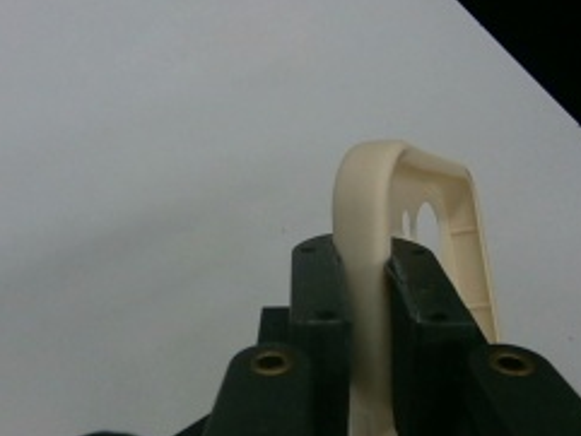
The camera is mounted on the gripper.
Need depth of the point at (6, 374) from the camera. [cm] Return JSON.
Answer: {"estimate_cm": 20.3}
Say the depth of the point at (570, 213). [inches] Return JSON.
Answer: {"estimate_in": 14.2}
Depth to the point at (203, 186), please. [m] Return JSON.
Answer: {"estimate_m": 0.280}
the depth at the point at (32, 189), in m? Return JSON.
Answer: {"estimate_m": 0.249}
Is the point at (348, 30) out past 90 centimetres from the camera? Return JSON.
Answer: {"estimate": false}
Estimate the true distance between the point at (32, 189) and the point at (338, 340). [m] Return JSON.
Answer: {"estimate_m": 0.217}
